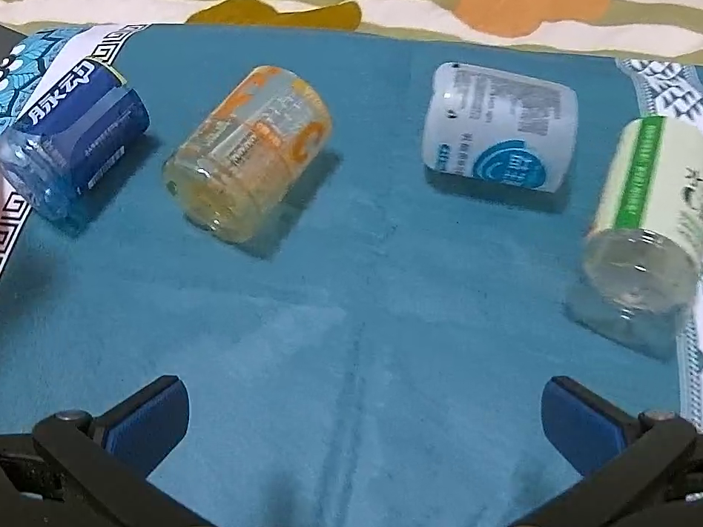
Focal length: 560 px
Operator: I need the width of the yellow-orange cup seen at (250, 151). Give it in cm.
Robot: 5.6 cm
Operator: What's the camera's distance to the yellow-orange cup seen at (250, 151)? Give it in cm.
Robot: 25.7 cm
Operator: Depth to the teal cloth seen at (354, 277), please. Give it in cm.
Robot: 28.1 cm
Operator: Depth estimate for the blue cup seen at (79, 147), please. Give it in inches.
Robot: 10.9 in
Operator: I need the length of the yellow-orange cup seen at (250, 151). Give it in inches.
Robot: 3.8 in
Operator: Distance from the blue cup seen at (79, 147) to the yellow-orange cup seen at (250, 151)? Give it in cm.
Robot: 10.7 cm
